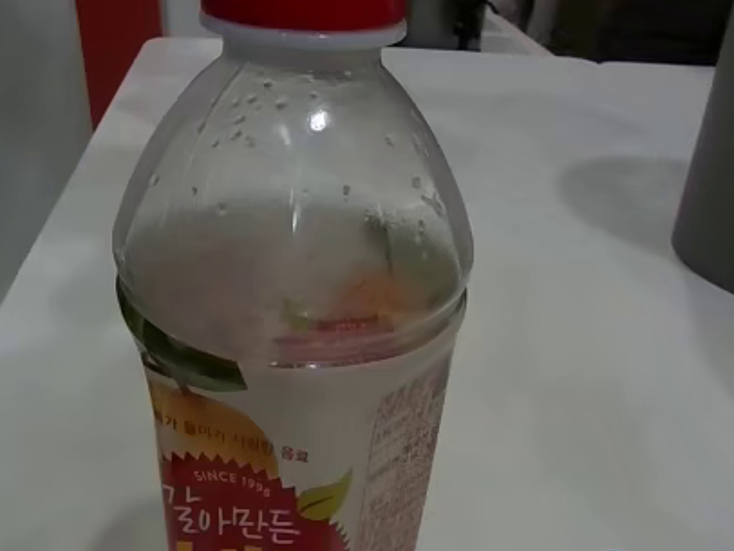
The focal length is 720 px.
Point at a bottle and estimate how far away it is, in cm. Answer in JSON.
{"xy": [295, 270], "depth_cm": 10.5}
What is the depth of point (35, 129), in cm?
100.6
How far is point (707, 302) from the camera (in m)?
0.435
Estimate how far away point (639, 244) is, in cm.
49.4
